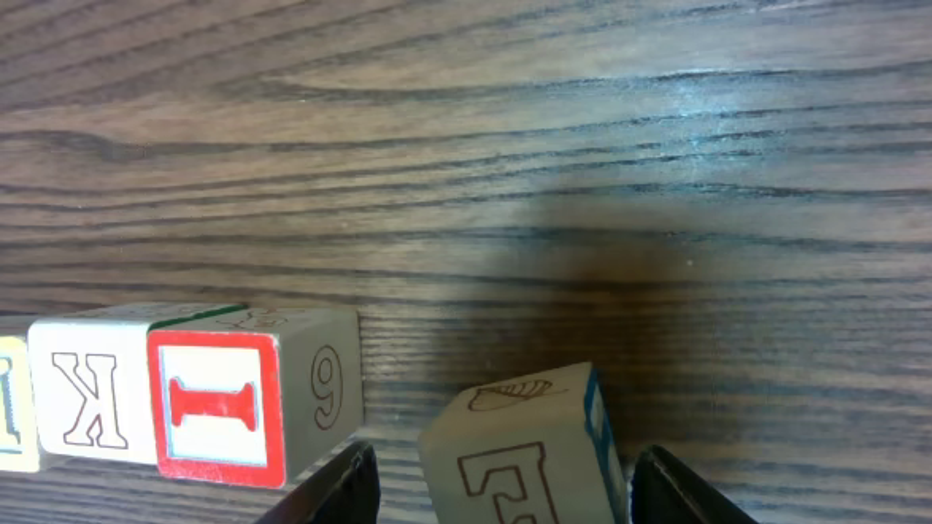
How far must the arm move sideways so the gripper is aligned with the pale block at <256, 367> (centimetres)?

Left: 4.5 cm

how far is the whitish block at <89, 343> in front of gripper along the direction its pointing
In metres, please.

0.016 m

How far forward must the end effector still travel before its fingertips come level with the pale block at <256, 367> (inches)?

0.3 in

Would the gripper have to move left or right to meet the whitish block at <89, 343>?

Left

